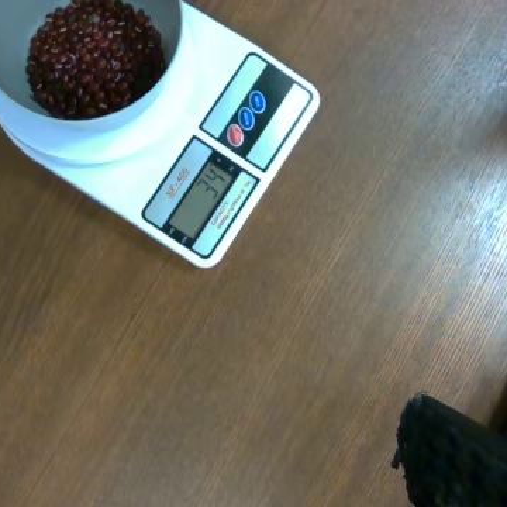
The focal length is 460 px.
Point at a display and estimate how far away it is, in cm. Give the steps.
Location: (213, 182)
Opposite edges: (180, 231), (221, 169)
Size in pixels = √((221 - 180)² + (231 - 169)²) = 74 px
Actual size ≈ 5.2 cm
Distance = focal length · actual size / size in pixels = 460 · 5.2 / 74 = 32.3 cm
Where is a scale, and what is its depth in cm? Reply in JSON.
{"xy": [182, 175], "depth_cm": 31.4}
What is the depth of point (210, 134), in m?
0.317
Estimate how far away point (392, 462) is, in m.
0.311
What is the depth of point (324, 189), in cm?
33.3
